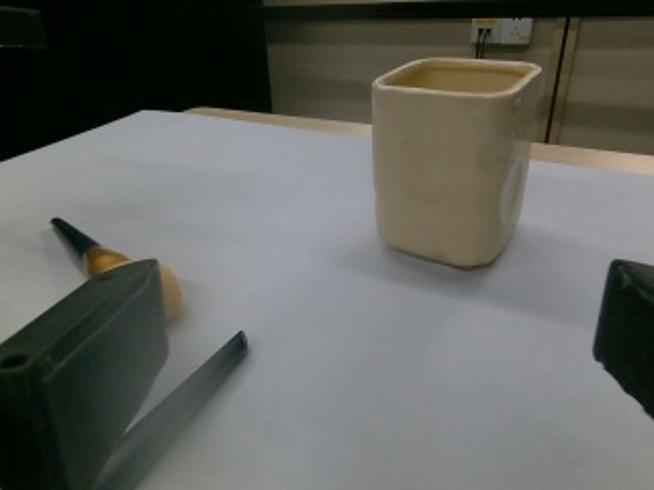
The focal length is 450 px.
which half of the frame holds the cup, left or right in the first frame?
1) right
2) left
1)
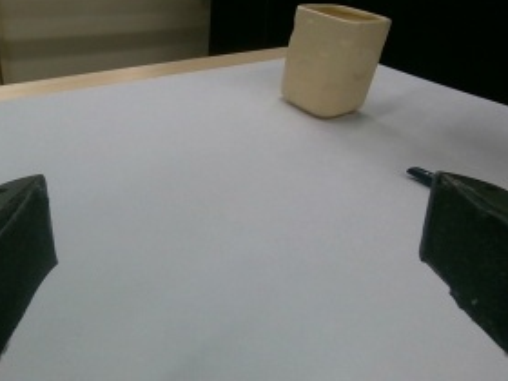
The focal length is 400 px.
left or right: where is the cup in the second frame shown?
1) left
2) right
2)
